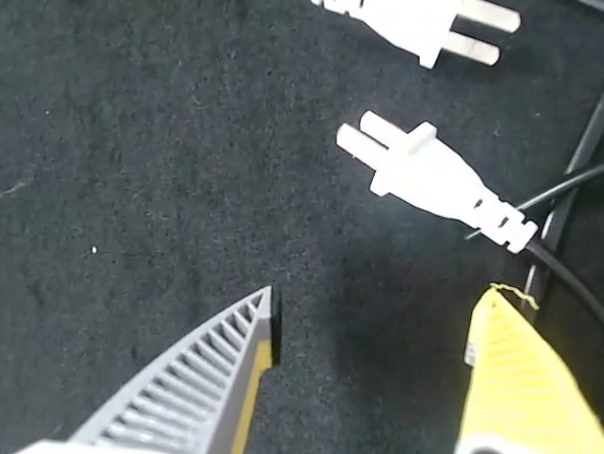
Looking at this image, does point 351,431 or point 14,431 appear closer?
point 351,431

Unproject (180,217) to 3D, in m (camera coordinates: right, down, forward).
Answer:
(-0.040, -0.003, 0.164)

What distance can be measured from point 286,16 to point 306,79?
2.3 centimetres

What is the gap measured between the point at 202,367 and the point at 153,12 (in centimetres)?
13.7

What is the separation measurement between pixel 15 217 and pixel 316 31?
5.11 inches

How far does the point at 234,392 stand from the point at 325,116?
9.0cm

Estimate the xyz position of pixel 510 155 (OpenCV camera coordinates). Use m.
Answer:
(0.056, -0.019, 0.133)

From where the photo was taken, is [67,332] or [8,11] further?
[8,11]

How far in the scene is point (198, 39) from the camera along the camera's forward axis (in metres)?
0.170

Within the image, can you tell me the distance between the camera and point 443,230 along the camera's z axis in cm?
13.6

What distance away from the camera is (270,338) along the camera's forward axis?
0.112 metres

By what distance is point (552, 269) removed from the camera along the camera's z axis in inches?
4.91

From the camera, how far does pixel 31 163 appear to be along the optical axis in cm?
18.7

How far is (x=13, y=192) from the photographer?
0.188m

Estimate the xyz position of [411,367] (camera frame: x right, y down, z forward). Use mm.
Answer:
(30, 38, 135)

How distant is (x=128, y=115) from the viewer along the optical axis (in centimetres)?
17.6

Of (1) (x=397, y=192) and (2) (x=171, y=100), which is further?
(2) (x=171, y=100)

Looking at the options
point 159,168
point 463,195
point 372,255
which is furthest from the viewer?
point 159,168

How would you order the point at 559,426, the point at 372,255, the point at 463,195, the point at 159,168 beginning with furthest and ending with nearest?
1. the point at 159,168
2. the point at 372,255
3. the point at 463,195
4. the point at 559,426

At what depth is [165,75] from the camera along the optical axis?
0.173 metres

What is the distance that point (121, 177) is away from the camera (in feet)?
0.569

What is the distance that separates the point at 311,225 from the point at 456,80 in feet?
0.191

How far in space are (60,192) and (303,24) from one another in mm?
105
